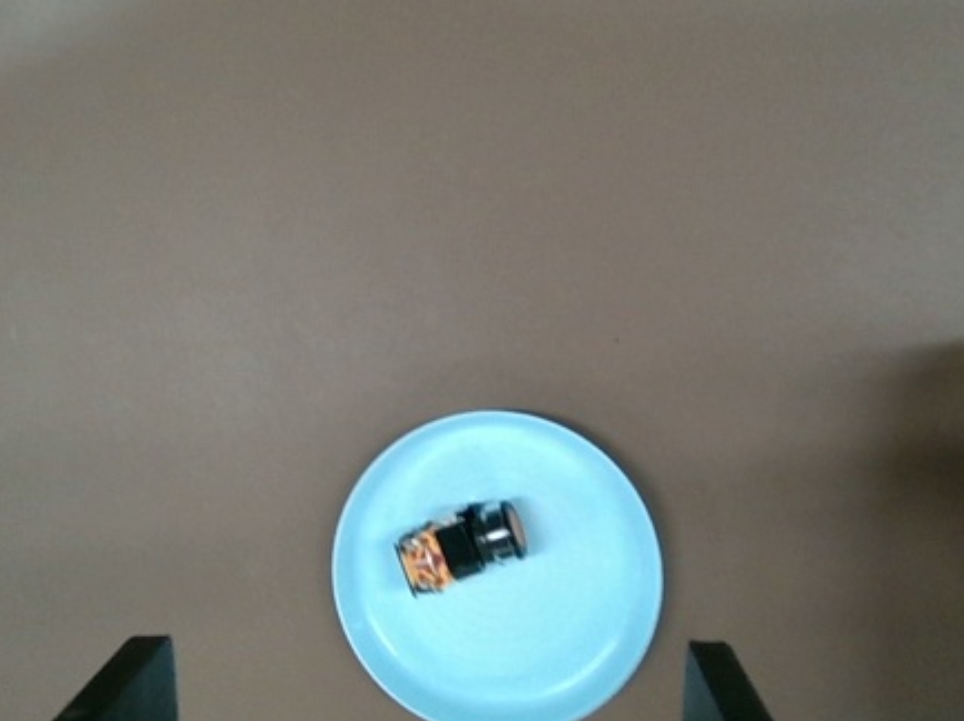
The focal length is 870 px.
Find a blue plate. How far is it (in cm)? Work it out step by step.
Location: (513, 653)
Endpoints: (332, 575), (660, 575)
Size in pixels = 660 - 332 = 328 px
Actual size ≈ 18.5 cm
Depth = focal length × actual size / size in pixels = 870 × 18.5 / 328 = 49.1 cm
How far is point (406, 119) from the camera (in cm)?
50.0
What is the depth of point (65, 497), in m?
0.529
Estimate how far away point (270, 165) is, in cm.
50.9
